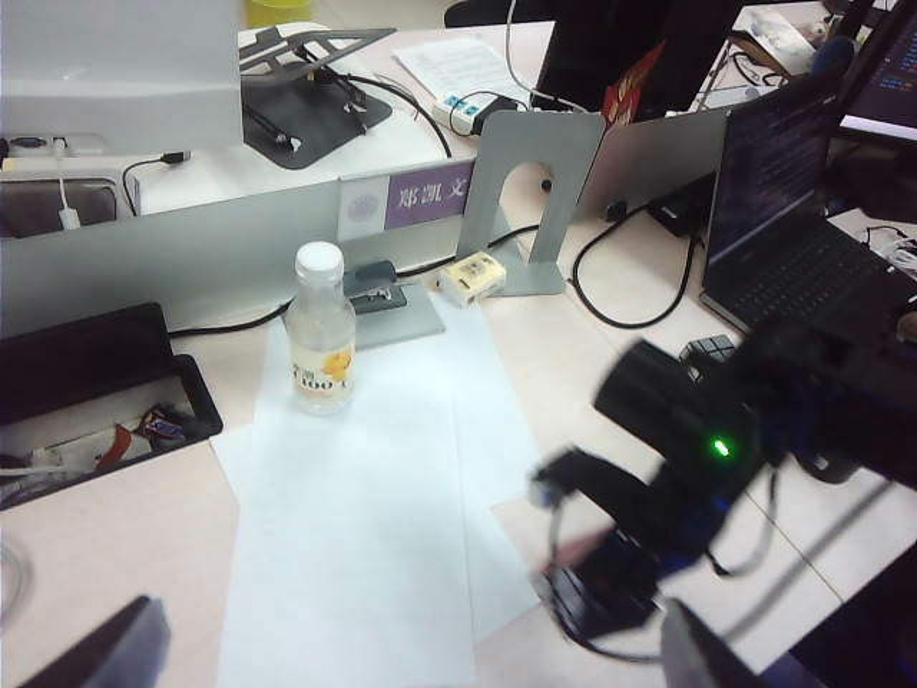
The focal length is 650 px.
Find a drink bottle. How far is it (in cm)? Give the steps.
Location: (321, 330)
Edges: (286, 330), (356, 320)
Span in the image = sqrt((356 - 286)^2 + (330 - 320)^2) = 71 px
Real span: about 6.7 cm
Depth = focal length * real span / span in the image = 650 * 6.7 / 71 = 61.3 cm
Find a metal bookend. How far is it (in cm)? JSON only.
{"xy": [530, 179], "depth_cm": 106.9}
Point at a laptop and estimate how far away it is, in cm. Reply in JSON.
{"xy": [788, 215], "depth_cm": 105.6}
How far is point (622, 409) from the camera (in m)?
0.428
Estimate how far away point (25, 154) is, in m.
0.670
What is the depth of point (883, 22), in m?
0.972
